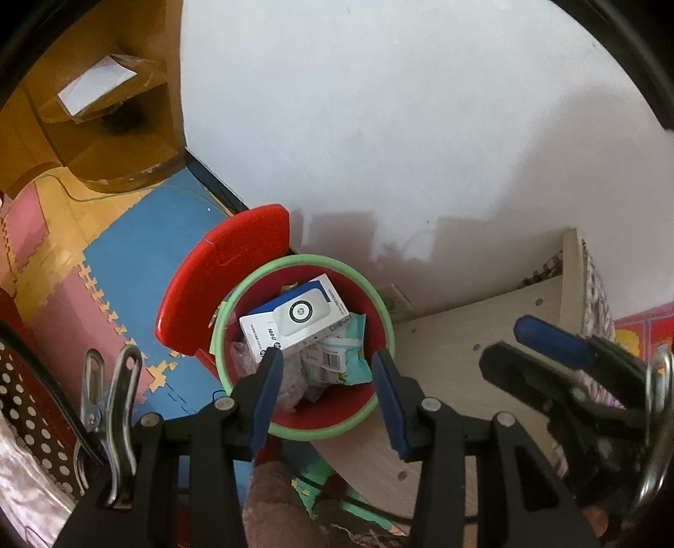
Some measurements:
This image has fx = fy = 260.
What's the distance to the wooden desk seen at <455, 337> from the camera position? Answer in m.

The wooden desk seen at <455, 337> sits 0.365 meters from the camera.

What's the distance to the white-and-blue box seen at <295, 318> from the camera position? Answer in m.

The white-and-blue box seen at <295, 318> sits 0.354 meters from the camera.

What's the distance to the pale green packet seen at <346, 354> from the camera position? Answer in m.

The pale green packet seen at <346, 354> sits 0.366 meters from the camera.

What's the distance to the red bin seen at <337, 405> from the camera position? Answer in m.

The red bin seen at <337, 405> sits 0.377 meters from the camera.

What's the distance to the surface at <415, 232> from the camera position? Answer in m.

The surface at <415, 232> sits 0.407 meters from the camera.

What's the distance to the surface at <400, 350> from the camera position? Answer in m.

The surface at <400, 350> sits 0.484 meters from the camera.

